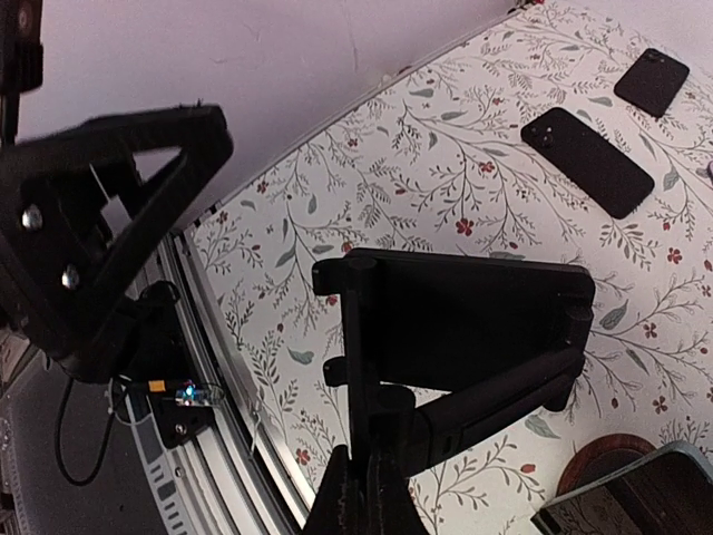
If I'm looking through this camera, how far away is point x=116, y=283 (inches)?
approx. 3.8 in
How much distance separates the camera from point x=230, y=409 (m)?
approx. 0.334 m
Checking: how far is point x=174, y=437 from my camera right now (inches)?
approx. 12.8 in
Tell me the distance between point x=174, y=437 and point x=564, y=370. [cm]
approx. 35.4 cm
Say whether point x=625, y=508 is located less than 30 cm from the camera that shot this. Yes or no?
yes
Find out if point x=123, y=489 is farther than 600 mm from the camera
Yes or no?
no
